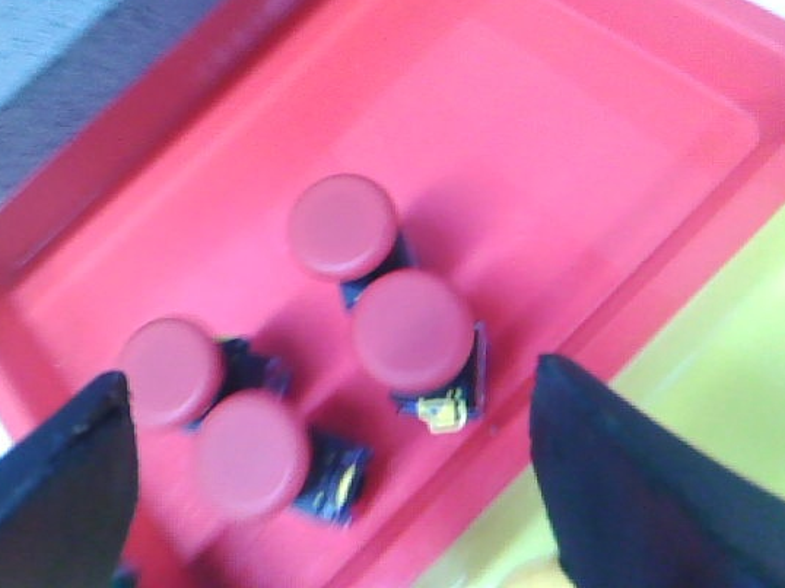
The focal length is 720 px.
Moving sideways at a steady speed, the red tray seen at (x=569, y=110) would exit the picture slowest by heading which way, left or right? Answer: left
For someone behind the camera facing the same way, is the red tray seen at (x=569, y=110) on their left-hand side? Answer: no
